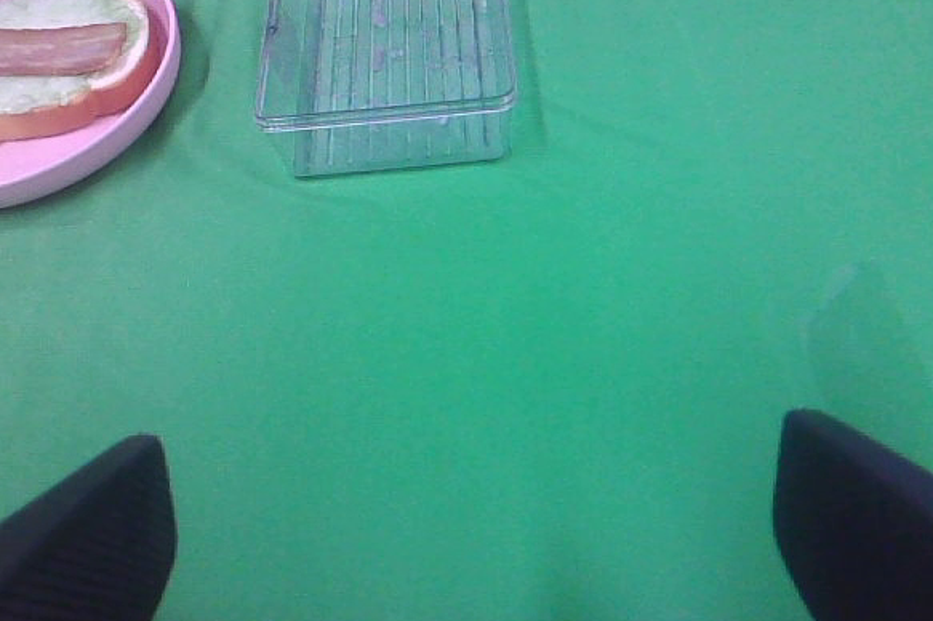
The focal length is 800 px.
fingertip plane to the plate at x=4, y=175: 33.8 centimetres.
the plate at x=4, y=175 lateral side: Left.
